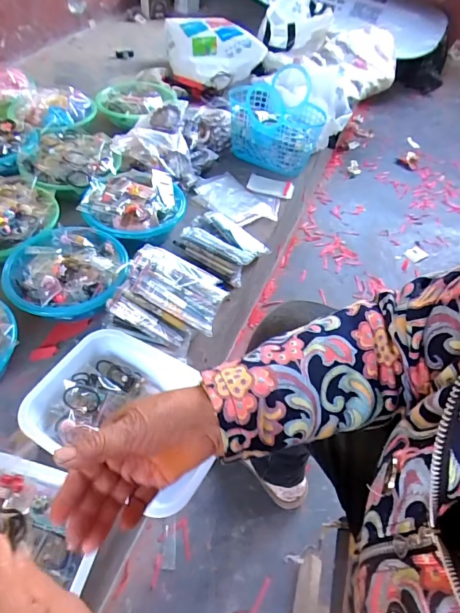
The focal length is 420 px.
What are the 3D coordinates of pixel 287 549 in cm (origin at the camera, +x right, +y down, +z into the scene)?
(10.2, 43.4, 74.1)

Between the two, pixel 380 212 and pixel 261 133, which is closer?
pixel 261 133

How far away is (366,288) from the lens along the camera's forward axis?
118.1 cm

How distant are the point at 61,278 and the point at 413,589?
0.709 metres

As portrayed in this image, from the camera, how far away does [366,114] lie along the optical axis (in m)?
1.876

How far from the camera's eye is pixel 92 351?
0.703 meters

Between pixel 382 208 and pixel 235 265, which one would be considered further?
pixel 382 208

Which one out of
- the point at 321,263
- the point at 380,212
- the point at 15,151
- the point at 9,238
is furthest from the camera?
the point at 380,212

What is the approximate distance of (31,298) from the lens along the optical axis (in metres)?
0.764

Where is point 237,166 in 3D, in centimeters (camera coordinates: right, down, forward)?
(2.2, -40.8, 120.5)

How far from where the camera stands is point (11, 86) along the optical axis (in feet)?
4.098

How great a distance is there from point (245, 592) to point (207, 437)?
1.744 feet

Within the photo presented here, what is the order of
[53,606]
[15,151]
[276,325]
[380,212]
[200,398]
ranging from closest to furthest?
[53,606], [200,398], [276,325], [15,151], [380,212]

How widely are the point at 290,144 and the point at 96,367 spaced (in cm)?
77.8

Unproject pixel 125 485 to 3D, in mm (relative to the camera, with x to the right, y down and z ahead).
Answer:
(-86, 148, 343)

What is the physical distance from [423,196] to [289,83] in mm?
648

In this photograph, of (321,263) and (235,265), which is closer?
(235,265)

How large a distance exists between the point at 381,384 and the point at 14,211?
31.32 inches

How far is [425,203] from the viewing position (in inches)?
58.40

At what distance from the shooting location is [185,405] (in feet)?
1.059

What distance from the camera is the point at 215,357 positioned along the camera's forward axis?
80.8 centimetres

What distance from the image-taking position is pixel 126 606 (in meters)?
0.679

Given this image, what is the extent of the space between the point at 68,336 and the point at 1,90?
2.982ft
